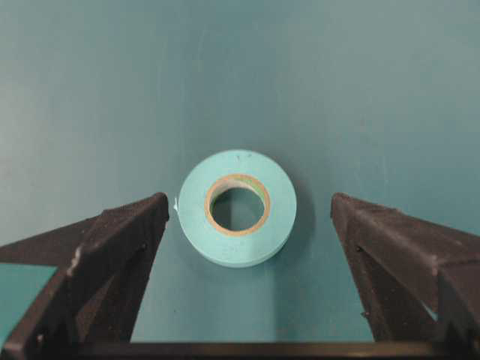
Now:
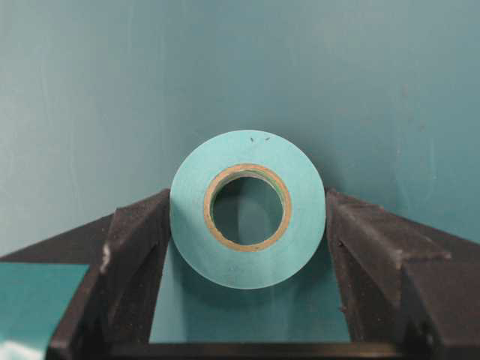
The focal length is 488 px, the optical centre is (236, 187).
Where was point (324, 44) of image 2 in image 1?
[294, 90]
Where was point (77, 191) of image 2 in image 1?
[109, 198]
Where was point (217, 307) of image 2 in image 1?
[215, 282]
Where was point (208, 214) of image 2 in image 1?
[208, 211]
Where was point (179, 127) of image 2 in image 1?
[187, 151]
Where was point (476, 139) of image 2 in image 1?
[409, 155]
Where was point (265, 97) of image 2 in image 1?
[251, 128]
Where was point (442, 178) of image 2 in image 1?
[384, 184]
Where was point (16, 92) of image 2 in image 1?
[65, 127]
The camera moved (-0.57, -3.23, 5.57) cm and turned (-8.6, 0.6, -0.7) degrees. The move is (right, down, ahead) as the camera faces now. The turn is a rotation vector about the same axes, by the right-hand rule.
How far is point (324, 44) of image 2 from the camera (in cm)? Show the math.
Match in image 1: (294, 90)
Lens distortion: small
With the camera's turn undone = (294, 90) rotated by (8.6, -0.6, 0.7) degrees = (293, 12)
Disparity in y = 12 - 44 = -32 px
Pixels from centre = 12 - 187 = -175 px
Depth = (focal length * move down - pixels from centre * move ahead) / disparity = (488 * (-3.23) - (-175) * 5.57) / (-32) = (-1576.24 - (-974.75)) / (-32) = -601.49 / (-32) = 18.8 cm
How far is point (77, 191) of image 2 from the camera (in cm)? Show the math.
Match in image 1: (109, 198)
Lens distortion: small
With the camera's turn undone = (109, 198) rotated by (8.6, -0.6, 0.7) degrees = (103, 123)
Disparity in y = 123 - 191 = -68 px
Pixels from centre = 123 - 187 = -64 px
Depth = (focal length * move down - pixels from centre * move ahead) / disparity = (488 * (-3.23) - (-64) * 5.57) / (-68) = (-1576.24 - (-356.48)) / (-68) = -1219.76 / (-68) = 17.9 cm
